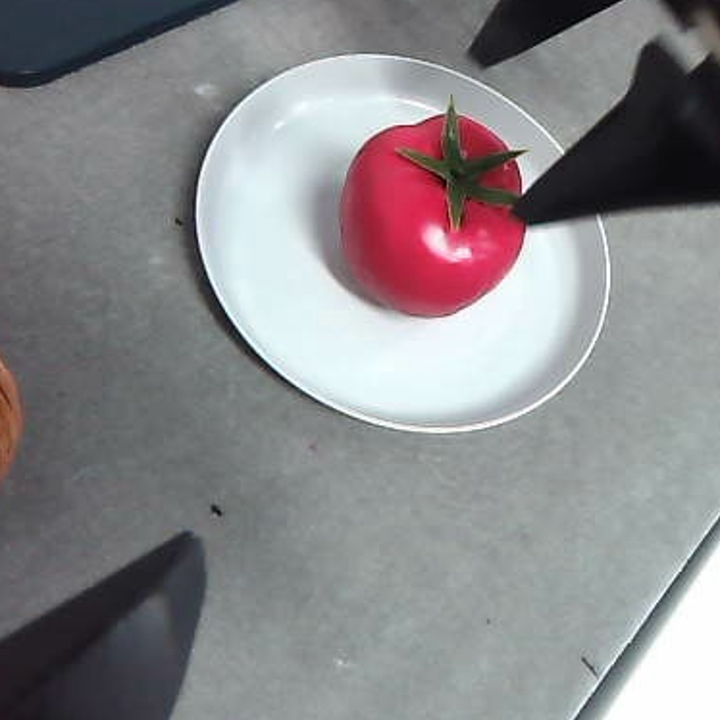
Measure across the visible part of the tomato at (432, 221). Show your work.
Physical size ≈ 7.9 cm
Edge pixels: (427, 119), (437, 313)
Size in the image = √((437 − 427)² + (313 − 119)²) = 194 px
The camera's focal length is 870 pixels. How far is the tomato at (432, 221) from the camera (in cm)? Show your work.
Depth = focal length × physical size ÷ size in the image = 870 × 7.9 ÷ 194 = 35.4 cm
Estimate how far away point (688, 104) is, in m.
0.26
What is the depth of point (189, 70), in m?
0.40
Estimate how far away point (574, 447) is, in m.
0.39
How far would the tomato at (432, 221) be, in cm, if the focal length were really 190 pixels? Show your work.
Depth = focal length × physical size ÷ size in the image = 190 × 7.9 ÷ 194 = 7.7 cm
